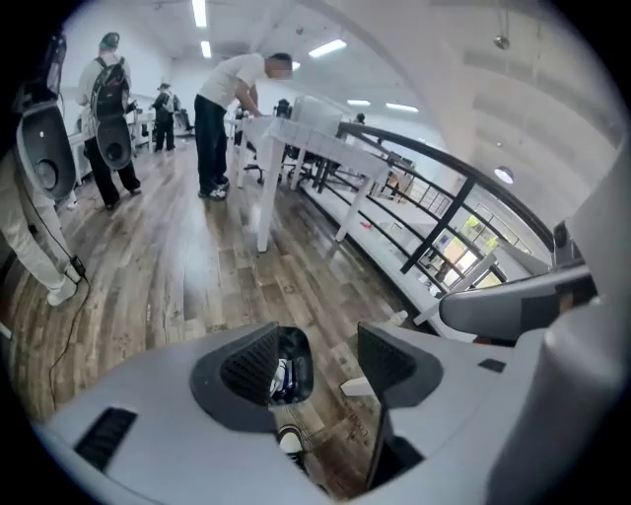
The surface at [233, 215] and the surface at [225, 244] differ in depth, and the closer of them is the surface at [225, 244].
The surface at [193, 212] has a depth from the camera of 100.9 cm.
Seen from the camera, the surface at [223, 227] lies at a depth of 100.8 cm.
Measured from the camera, the surface at [302, 261] is 101.8 cm away.
The Euclidean distance from the surface at [233, 215] to the surface at [302, 261] measures 72.3 cm.
The camera sees the surface at [433, 242] at a depth of 91.6 cm.
